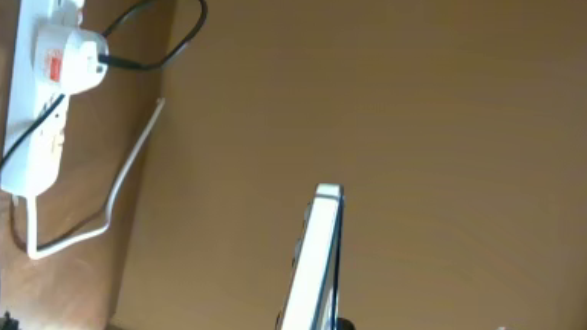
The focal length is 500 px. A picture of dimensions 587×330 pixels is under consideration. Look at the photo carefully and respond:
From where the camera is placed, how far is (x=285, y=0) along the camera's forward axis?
74.0 cm

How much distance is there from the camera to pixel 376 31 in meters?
0.736

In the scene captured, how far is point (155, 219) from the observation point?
2.762ft

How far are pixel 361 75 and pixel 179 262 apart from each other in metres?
0.439

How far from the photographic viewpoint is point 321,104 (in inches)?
30.17

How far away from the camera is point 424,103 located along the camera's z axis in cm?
75.1

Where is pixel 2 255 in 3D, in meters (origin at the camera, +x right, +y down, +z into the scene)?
(-0.271, 0.085, 0.440)

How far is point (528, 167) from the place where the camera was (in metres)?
0.759

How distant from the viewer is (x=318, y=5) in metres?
0.736

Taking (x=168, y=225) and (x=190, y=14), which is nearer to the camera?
(x=190, y=14)

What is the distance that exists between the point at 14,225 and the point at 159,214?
39.4 centimetres

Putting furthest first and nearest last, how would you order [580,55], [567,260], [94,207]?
1. [567,260]
2. [580,55]
3. [94,207]

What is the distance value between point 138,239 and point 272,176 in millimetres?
270

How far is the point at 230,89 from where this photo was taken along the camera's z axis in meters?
0.776

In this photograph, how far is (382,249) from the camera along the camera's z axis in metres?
0.809

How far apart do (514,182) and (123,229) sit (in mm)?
621

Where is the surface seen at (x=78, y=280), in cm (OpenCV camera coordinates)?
(-29.6, 15.9, 65.9)

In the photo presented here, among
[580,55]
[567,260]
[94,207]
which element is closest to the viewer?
[94,207]

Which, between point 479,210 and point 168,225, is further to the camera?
point 168,225

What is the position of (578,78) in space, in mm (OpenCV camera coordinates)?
(400, -121, 727)

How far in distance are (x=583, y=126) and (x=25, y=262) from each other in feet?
2.465

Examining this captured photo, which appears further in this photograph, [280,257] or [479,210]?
[280,257]

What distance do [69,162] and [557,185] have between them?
678 mm
